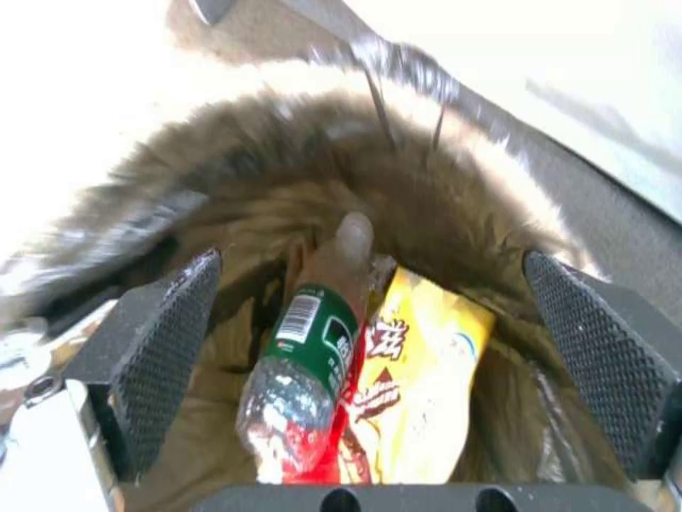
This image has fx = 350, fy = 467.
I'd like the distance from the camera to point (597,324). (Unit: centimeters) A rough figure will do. 9 cm
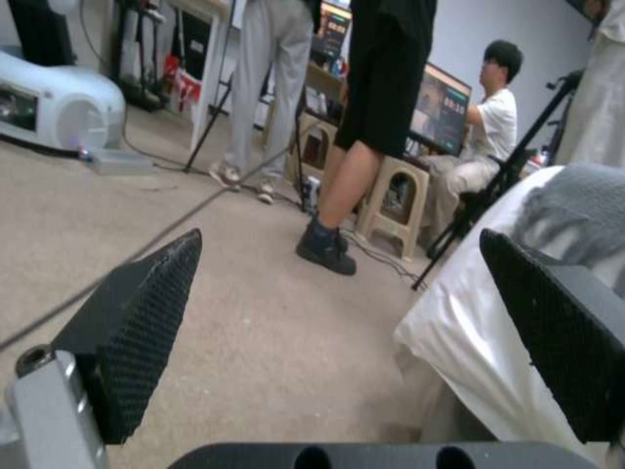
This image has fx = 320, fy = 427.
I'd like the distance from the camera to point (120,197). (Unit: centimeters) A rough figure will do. 106 cm
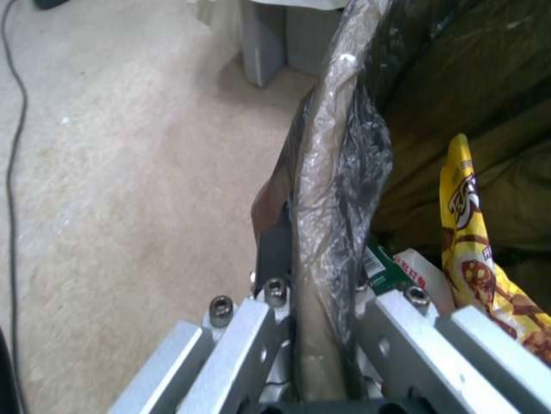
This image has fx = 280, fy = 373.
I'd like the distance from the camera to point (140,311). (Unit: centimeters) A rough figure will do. 51 cm
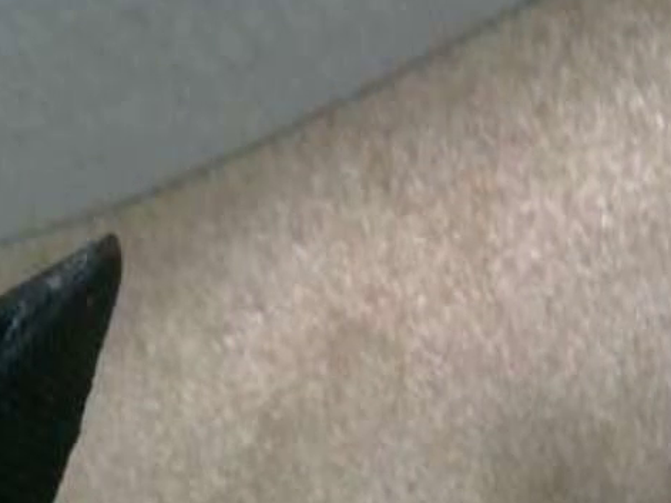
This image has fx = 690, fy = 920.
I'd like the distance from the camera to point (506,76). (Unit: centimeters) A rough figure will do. 35 cm
